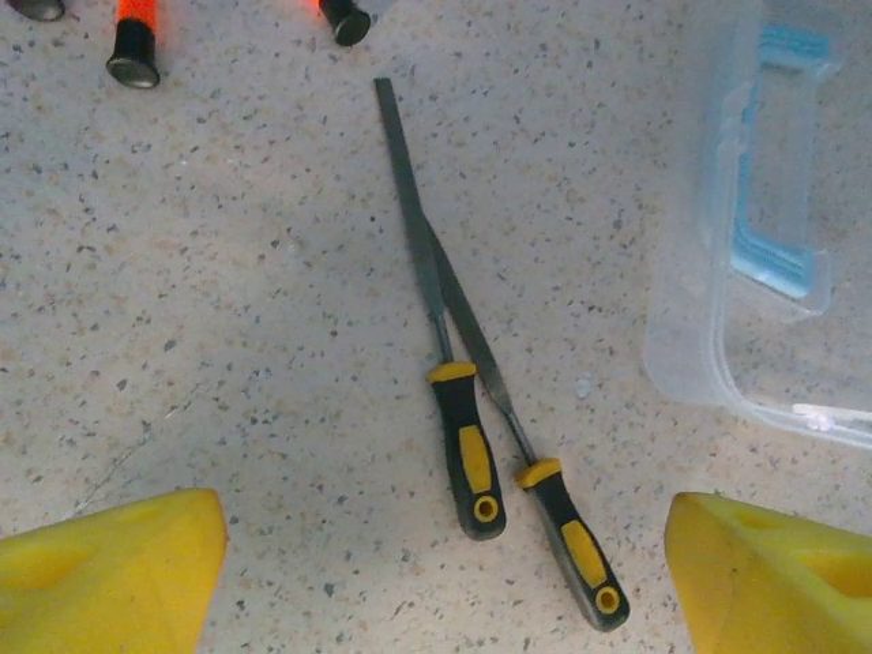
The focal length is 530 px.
Input: Where's the screwdrivers seen at <134, 44> relative to you, gripper frame, all three ways?
A) 105 mm to the right, 77 mm up and 130 mm forward
B) 105 mm to the left, 77 mm up and 130 mm forward
C) 105 mm to the left, 77 mm down and 130 mm forward
D) 105 mm to the right, 77 mm down and 130 mm forward
Output: B) 105 mm to the left, 77 mm up and 130 mm forward
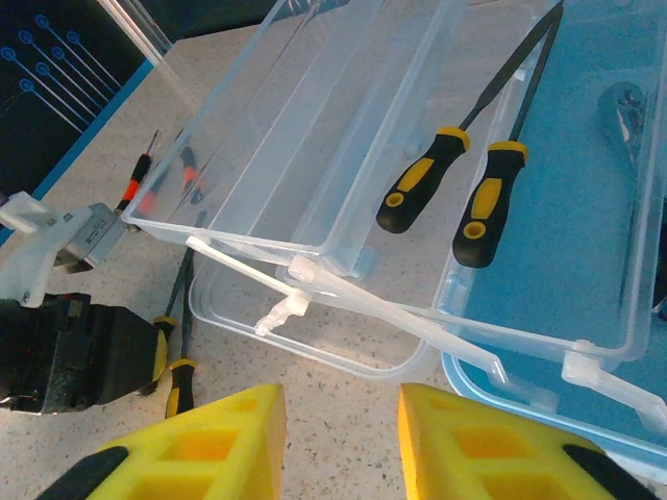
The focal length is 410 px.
Input: Where's the ratchet seen at <631, 104> relative to you, gripper frame, all three ways?
A) 174 mm to the left, 46 mm down and 188 mm forward
B) 174 mm to the right, 46 mm up and 188 mm forward
C) 174 mm to the right, 46 mm down and 188 mm forward
D) 174 mm to the left, 46 mm up and 188 mm forward
Output: B) 174 mm to the right, 46 mm up and 188 mm forward
